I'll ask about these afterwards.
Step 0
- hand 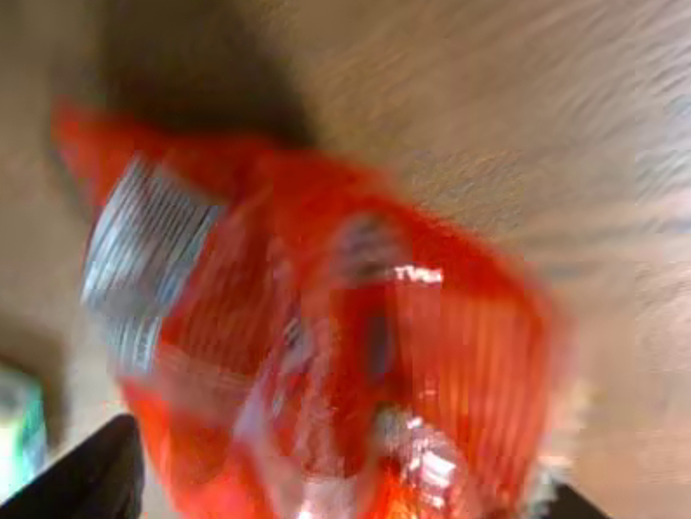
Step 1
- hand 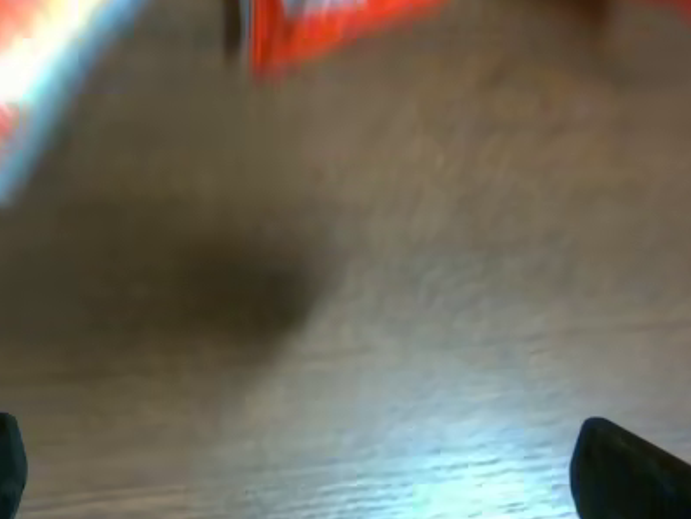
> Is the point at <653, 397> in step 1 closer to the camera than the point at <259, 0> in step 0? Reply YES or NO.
NO
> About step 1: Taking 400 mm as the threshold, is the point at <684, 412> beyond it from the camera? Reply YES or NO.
NO
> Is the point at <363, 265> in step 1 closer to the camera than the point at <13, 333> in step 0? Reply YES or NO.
YES
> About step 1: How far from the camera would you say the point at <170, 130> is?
Roughly 139 mm
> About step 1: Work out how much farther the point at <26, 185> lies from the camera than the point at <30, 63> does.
Roughly 25 mm
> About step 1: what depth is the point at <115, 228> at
Roughly 133 mm
